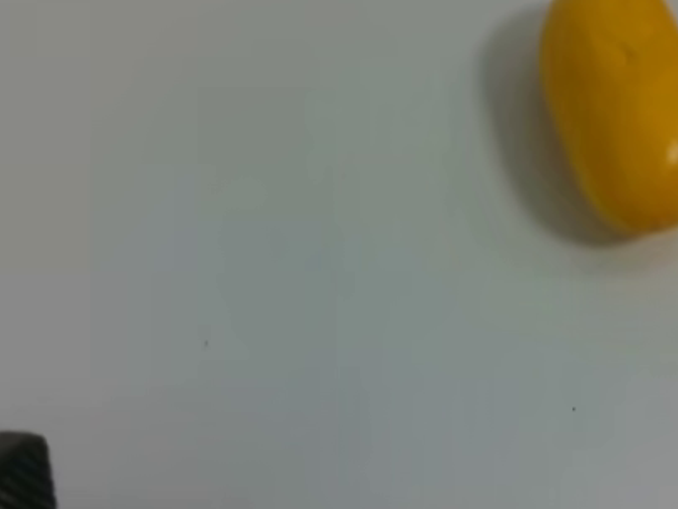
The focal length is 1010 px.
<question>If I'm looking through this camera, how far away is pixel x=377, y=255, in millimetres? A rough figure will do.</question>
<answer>389 millimetres</answer>
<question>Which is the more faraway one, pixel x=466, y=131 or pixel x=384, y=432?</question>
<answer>Pixel x=466, y=131</answer>
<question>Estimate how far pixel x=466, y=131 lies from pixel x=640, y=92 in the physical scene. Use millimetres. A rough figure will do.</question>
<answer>84 millimetres</answer>
